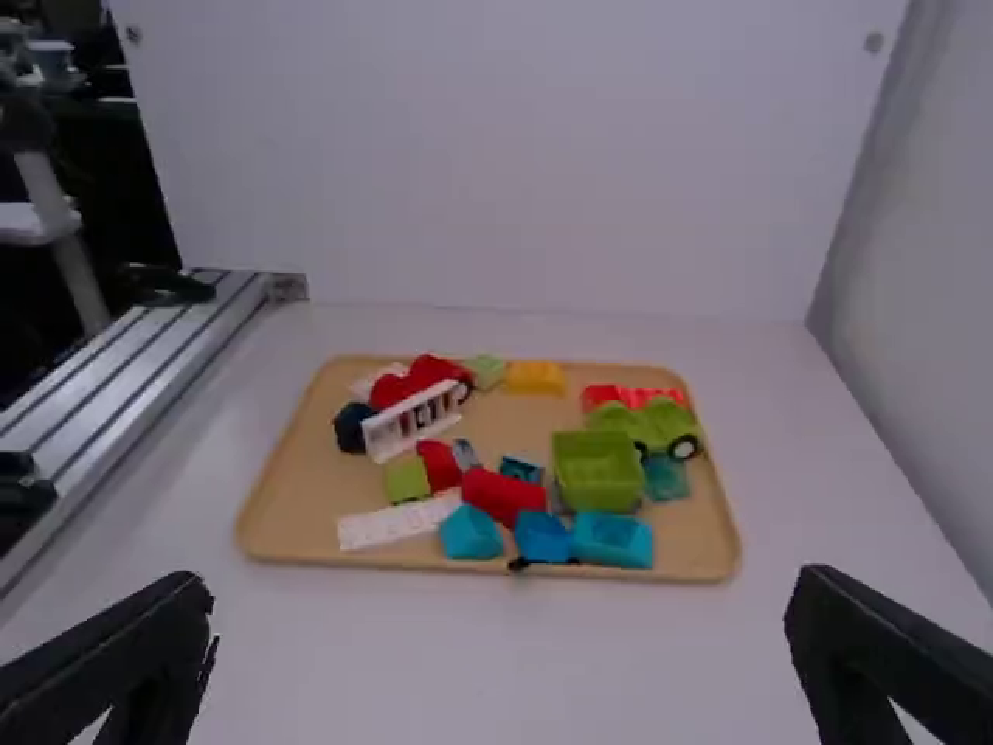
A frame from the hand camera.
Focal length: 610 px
Operator: How far off is the bright green block at (408,485) from the hand's fingertips?
A. 198.6 cm B. 116.0 cm C. 67.7 cm D. 39.6 cm
Robot: D.
